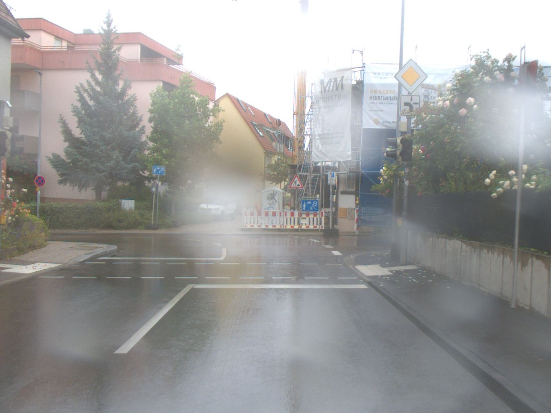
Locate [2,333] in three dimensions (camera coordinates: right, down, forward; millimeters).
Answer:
(-6417, 2843, 14415)

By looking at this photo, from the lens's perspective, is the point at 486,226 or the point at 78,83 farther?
the point at 78,83

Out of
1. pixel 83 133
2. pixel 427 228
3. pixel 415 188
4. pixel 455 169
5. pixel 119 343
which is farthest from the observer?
pixel 83 133

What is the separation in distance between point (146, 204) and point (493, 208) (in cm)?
2800

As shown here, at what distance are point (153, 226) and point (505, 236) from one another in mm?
25788

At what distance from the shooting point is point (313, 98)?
32.5m

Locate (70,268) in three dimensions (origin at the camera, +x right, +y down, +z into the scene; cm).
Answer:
(-495, 143, 1475)

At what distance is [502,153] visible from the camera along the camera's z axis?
36.5 ft

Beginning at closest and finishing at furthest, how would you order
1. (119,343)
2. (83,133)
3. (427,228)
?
(119,343)
(427,228)
(83,133)

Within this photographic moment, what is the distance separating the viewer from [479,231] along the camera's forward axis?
404 inches

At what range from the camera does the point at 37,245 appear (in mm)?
17580

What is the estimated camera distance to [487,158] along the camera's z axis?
11396 millimetres

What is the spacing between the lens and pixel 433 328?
7210mm

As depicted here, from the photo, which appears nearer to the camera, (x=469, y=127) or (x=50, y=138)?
(x=469, y=127)

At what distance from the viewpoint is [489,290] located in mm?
9541

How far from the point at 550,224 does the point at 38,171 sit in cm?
3839

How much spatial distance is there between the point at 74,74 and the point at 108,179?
10375 millimetres

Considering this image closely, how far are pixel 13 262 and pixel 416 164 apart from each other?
10.2m

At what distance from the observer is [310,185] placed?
32.4m

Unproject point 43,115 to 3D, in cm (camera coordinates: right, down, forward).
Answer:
(-1582, -591, 4174)

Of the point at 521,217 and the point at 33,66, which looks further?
the point at 33,66

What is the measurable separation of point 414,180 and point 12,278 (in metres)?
10.1

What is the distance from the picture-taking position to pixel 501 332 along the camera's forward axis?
22.0 feet
